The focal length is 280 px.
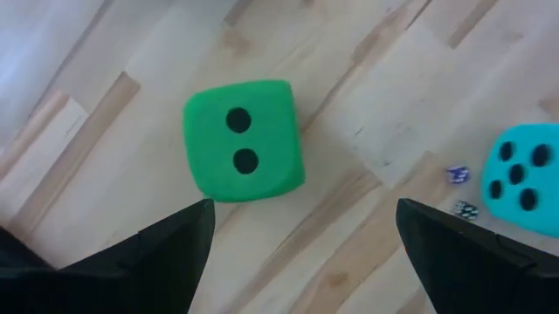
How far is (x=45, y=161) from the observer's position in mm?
276

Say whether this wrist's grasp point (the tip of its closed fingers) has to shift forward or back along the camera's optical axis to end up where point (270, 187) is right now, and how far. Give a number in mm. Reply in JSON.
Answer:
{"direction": "forward", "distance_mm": 80}

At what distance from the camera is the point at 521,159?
21.5cm

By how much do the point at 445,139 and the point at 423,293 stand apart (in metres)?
0.151

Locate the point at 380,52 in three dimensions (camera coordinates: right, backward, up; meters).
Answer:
(0.088, -0.253, 0.096)

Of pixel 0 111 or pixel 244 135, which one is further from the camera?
pixel 0 111

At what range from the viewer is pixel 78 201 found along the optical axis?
279mm

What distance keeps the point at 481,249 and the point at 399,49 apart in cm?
22.7

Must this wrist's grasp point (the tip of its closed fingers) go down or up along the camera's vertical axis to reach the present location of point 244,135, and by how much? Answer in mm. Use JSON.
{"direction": "up", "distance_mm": 35}

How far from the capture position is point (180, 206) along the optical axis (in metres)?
0.275

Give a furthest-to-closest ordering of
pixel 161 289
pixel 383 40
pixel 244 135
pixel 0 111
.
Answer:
1. pixel 0 111
2. pixel 383 40
3. pixel 244 135
4. pixel 161 289

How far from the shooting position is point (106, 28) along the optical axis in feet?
0.852

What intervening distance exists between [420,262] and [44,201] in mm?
341

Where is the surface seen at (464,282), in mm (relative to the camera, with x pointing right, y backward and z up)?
(48, -73, -32)

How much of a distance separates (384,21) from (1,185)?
40.2 cm

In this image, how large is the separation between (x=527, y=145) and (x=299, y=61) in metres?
0.193

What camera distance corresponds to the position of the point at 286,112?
184 millimetres

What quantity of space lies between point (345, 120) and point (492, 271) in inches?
8.08

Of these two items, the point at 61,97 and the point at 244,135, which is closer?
the point at 244,135

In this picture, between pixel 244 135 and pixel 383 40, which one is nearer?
pixel 244 135

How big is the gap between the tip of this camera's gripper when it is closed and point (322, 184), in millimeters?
160

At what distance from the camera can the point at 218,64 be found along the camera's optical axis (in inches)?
10.21

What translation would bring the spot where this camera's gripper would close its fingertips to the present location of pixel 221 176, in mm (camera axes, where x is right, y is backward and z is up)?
(-51, -81, 8)

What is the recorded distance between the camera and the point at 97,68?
0.264m

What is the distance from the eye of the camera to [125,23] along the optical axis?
0.258 metres

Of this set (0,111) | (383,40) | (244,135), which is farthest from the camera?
(0,111)

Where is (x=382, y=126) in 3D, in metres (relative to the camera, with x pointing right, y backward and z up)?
(0.092, -0.259, 0.030)
